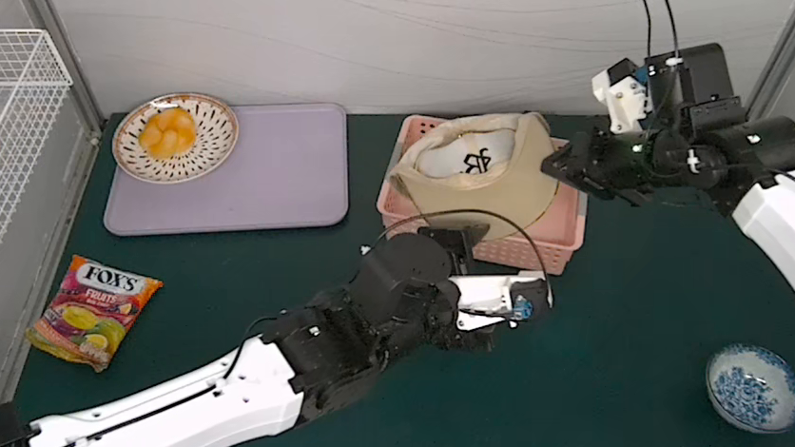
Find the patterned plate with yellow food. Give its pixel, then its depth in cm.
(164, 138), 115.5 cm
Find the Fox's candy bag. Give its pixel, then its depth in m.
(96, 301), 0.982 m
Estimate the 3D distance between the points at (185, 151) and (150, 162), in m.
0.06
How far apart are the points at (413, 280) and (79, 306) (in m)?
0.63
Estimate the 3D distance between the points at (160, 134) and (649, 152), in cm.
80.8
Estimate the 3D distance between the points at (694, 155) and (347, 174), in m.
0.66
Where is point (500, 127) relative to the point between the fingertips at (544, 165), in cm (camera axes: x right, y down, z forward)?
-3.1, -5.3, 12.9
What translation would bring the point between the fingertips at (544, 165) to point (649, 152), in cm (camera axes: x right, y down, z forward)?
6.9, -1.0, -13.8
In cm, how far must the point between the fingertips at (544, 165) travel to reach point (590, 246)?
23.6
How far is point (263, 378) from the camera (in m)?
0.52
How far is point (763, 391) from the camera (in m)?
0.90
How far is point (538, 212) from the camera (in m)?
0.76
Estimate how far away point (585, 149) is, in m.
0.68
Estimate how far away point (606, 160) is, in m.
0.69
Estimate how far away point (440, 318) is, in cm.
64.0
